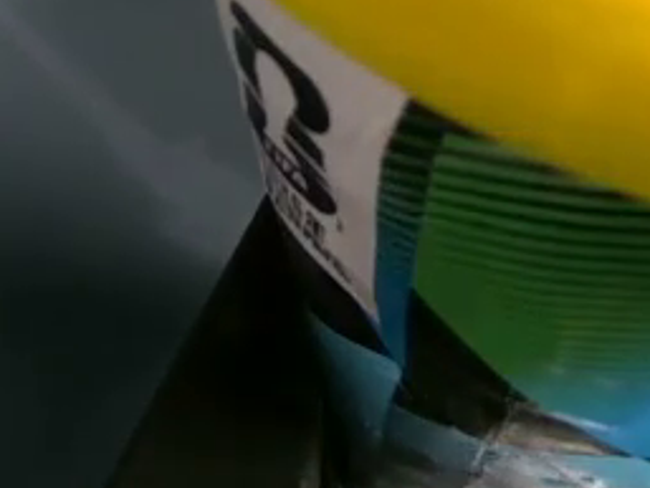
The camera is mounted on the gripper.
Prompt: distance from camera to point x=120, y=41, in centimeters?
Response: 26.7

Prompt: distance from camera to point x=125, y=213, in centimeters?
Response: 24.2

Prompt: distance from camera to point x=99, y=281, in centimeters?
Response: 23.5

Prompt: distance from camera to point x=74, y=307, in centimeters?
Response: 23.2

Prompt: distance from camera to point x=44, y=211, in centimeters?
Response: 23.9

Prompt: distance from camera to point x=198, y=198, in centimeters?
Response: 24.6

